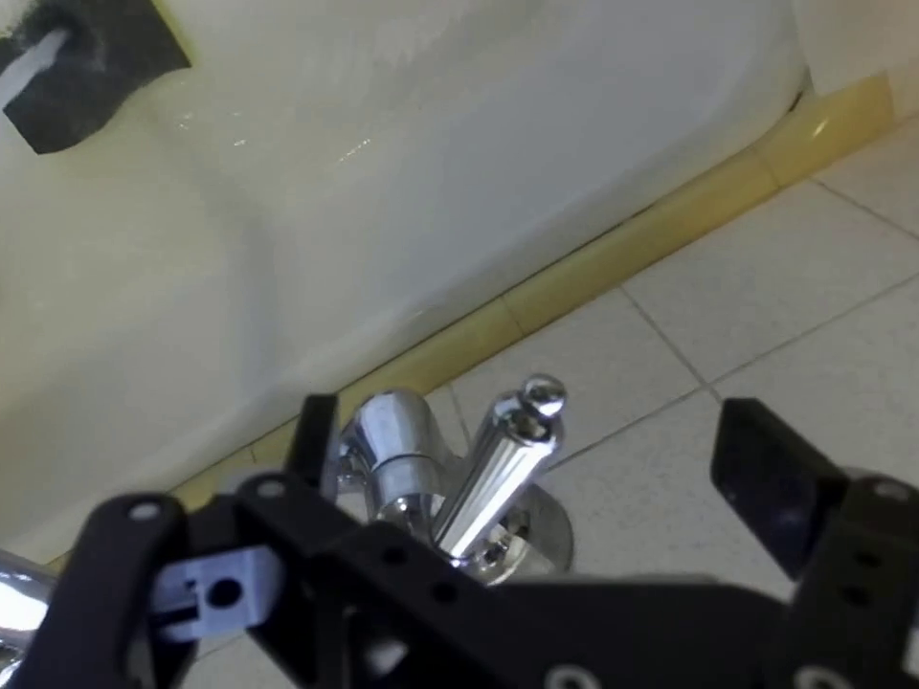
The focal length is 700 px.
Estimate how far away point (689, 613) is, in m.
0.090
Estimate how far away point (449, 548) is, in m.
0.192
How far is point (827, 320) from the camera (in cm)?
30.0
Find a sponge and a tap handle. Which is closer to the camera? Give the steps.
Sponge: at (122, 51), depth ≈ 42.3 cm
Tap handle: at (517, 441), depth ≈ 17.3 cm
Depths: 17.3 < 42.3
Answer: tap handle
